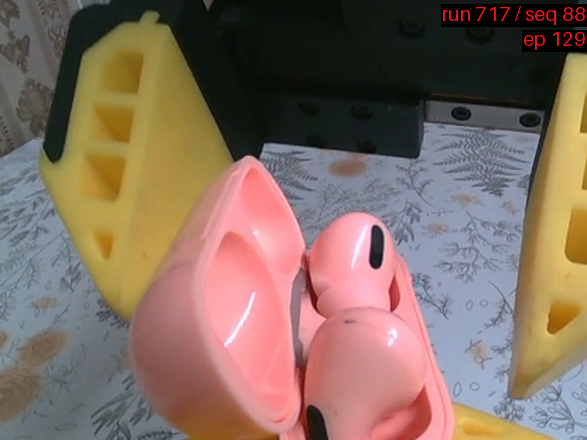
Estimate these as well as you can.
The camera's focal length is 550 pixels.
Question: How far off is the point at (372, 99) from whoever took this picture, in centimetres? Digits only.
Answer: 15.2

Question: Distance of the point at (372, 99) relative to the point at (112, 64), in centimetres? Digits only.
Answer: 6.7

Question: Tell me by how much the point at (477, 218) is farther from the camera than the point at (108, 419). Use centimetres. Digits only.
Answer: 13.9

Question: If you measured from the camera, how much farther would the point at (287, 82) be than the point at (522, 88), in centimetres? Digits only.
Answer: 2.7

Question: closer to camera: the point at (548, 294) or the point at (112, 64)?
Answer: point at (548, 294)

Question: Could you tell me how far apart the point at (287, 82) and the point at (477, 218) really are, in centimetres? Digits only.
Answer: 36.8

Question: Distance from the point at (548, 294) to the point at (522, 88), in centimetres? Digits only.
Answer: 6.6

